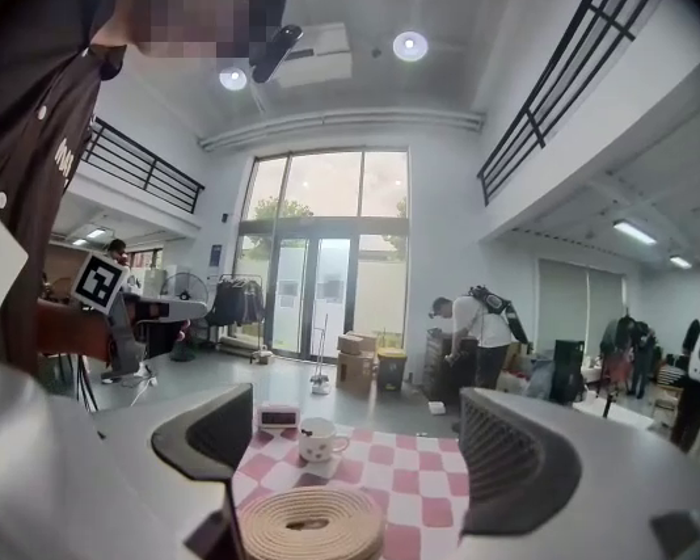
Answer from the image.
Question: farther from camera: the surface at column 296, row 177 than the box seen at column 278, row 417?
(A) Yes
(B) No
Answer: A

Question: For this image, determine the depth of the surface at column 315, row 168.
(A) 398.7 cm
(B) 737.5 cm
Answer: A

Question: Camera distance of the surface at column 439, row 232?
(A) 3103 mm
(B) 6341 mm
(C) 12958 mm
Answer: A

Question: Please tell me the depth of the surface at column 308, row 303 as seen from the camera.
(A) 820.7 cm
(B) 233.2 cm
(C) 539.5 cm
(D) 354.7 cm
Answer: D

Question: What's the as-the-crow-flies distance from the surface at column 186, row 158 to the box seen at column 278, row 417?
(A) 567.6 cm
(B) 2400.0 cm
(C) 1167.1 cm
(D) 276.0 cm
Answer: A

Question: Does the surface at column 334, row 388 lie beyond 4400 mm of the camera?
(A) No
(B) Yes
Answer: A

